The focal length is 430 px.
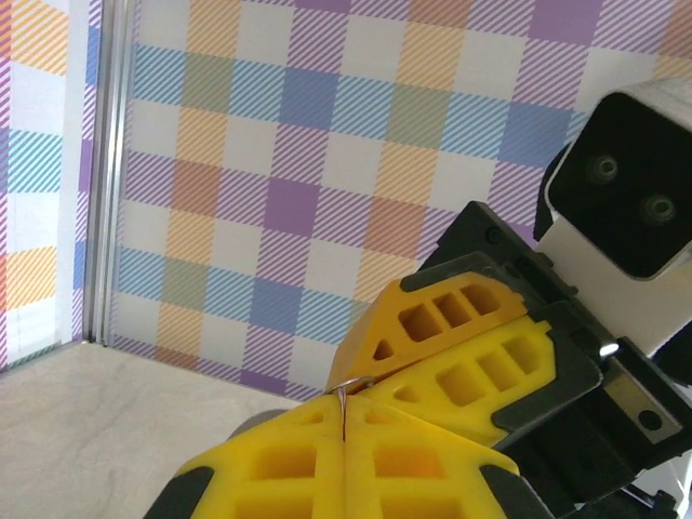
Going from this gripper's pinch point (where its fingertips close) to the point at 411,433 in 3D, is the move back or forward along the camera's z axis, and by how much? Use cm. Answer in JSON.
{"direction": "back", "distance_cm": 2.0}

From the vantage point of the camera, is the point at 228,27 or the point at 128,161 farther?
the point at 128,161

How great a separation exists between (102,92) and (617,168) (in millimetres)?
805

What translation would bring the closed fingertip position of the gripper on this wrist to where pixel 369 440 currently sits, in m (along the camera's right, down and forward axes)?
(0.004, -0.005, -0.022)

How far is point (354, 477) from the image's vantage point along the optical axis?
0.061 metres

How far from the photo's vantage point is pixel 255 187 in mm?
722

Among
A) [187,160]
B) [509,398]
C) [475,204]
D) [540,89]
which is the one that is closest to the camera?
[509,398]

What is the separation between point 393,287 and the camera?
0.397 ft

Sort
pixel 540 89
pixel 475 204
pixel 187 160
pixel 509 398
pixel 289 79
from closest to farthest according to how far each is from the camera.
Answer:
pixel 509 398 → pixel 475 204 → pixel 540 89 → pixel 289 79 → pixel 187 160

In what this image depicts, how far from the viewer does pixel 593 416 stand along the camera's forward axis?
0.453ft

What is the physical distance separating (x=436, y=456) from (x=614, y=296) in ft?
0.346

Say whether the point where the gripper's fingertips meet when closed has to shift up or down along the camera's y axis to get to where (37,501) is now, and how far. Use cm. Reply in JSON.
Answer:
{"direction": "down", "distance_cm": 20.1}

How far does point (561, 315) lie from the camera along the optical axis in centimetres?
12.6

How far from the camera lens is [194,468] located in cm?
6.4

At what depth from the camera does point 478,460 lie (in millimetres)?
65

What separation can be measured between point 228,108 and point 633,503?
2.361 feet

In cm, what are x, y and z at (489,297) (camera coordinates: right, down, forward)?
(4.5, 1.1, 12.7)

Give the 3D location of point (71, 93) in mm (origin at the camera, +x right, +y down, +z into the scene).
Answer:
(-421, -263, 660)

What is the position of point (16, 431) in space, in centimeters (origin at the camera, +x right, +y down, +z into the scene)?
(-38.3, 20.3, 49.8)

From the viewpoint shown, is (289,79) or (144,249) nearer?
(289,79)

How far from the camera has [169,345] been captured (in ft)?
2.629

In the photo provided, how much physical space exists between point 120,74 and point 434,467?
2.705 ft

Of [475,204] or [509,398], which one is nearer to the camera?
[509,398]

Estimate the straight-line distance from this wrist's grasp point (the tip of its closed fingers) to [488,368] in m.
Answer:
0.044

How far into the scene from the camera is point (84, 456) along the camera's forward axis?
0.481 m

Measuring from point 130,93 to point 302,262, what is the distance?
1.377 ft

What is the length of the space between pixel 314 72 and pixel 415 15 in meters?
0.174
